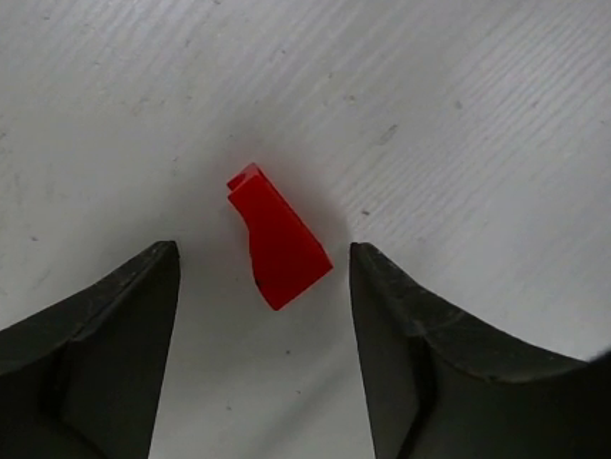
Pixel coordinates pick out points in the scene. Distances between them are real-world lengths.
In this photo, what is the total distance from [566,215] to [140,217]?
0.398 feet

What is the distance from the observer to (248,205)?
0.478ft

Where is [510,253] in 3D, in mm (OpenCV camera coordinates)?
(60, 7, 166)

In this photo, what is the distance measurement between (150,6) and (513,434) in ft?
0.402

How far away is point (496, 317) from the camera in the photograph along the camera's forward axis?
172 mm

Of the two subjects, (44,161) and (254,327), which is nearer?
(44,161)

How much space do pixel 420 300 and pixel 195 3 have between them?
8.9 cm

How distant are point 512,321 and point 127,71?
0.432ft

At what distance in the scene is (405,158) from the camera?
0.502ft

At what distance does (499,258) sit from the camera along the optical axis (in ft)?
0.545

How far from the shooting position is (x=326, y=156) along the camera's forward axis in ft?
0.491

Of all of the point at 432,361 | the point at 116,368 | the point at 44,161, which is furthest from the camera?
the point at 44,161

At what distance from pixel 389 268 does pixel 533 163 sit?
0.065 meters

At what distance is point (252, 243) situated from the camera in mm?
148

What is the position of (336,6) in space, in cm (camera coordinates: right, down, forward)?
(0.8, -5.7, 13.9)

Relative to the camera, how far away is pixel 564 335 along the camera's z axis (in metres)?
0.177

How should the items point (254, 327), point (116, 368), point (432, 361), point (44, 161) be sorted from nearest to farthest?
point (432, 361), point (116, 368), point (44, 161), point (254, 327)

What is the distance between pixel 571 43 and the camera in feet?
0.493

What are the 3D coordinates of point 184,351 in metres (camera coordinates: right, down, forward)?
(-0.035, 0.035, 0.161)

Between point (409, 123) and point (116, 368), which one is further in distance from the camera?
point (409, 123)

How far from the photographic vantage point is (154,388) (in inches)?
4.82
